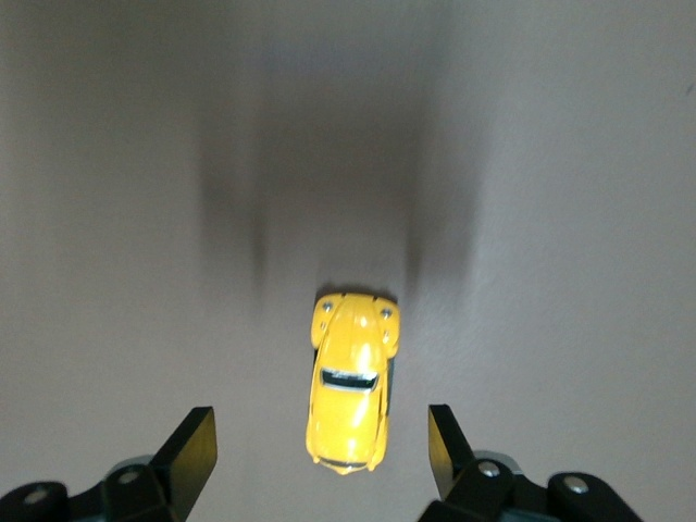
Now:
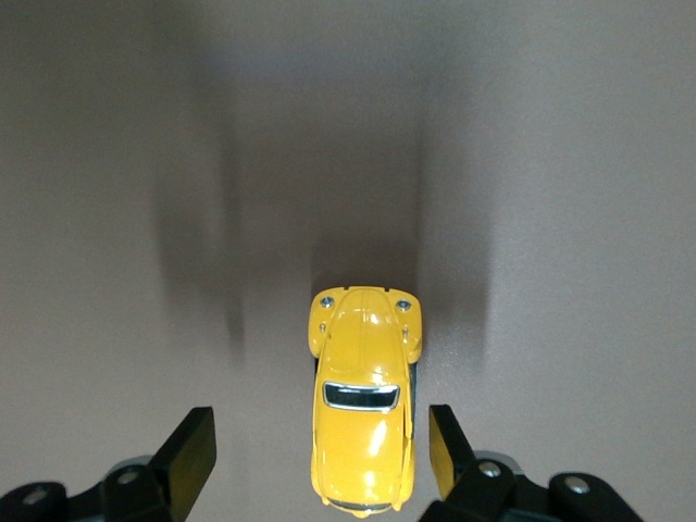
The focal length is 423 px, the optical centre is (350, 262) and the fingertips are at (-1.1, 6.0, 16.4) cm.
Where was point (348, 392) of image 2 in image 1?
[339, 378]
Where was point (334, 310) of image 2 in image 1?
[332, 313]
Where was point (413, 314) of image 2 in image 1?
[393, 320]
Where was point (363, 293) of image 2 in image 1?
[356, 301]
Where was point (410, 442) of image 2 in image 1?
[385, 417]
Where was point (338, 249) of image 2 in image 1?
[339, 261]
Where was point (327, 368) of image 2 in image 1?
[324, 357]
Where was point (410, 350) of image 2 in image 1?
[389, 348]
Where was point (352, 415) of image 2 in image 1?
[341, 394]
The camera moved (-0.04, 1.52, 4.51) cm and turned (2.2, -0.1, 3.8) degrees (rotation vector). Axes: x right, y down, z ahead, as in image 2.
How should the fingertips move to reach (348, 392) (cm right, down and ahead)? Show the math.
Match in image 1: (339, 378)
Lens distortion: small
With the camera's turn undone = (339, 378) rotated by (-2.2, 0.1, -3.8) degrees = (348, 396)
Disparity in y = 396 − 392 = 4 px, too small to triangulate
Estimated depth ≈ 15.3 cm
Right of the camera = (x − centre x) × depth ÷ focal length = (348 − 350) × 15.3 ÷ 423 = -0.1 cm
Down from the camera = (y − centre y) × depth ÷ focal length = (392 − 262) × 15.3 ÷ 423 = 4.7 cm
From the fingertips = (right, down, depth) − fingertips = (-0.1, 4.7, 15.3) − (-1.1, 6.0, 16.4) = (1.0, -1.3, -1.1) cm
Between the fingers? maybe
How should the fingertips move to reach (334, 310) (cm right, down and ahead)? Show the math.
Match in image 1: (332, 313)
Lens distortion: small
With the camera's turn undone = (332, 313) rotated by (-2.2, 0.1, -3.8) degrees = (337, 331)
Disparity in y = 331 − 310 = 21 px
Pixels from centre = 331 − 262 = 69 px
Depth = (focal length × move down − pixels from centre × move ahead) ÷ disparity = (423 × 1.52 − 69 × 4.51) ÷ 21 = (642.96 − 311.19) ÷ 21 = 331.77 ÷ 21 = 15.8 cm
Right of the camera = (x − centre x) × depth ÷ focal length = (334 − 350) × 15.8 ÷ 423 = -0.6 cm
Down from the camera = (y − centre y) × depth ÷ focal length = (310 − 262) × 15.8 ÷ 423 = 1.8 cm
From the fingertips = (right, down, depth) − fingertips = (-0.6, 1.8, 15.8) − (-1.1, 6.0, 16.4) = (0.5, -4.2, -0.6) cm
Between the fingers? no
